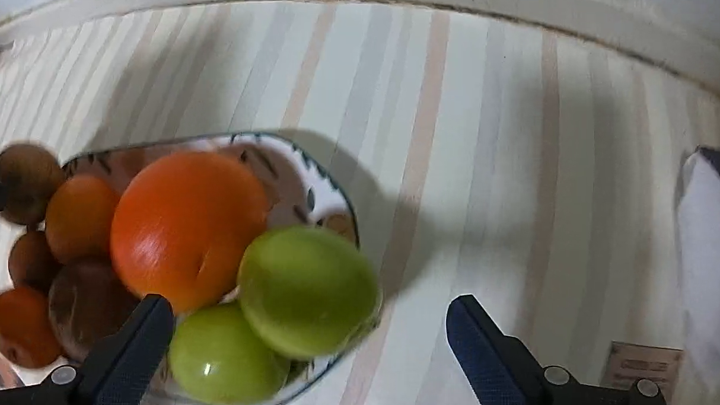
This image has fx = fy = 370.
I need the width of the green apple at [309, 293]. 2.0 in
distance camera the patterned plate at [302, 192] 7.8 in
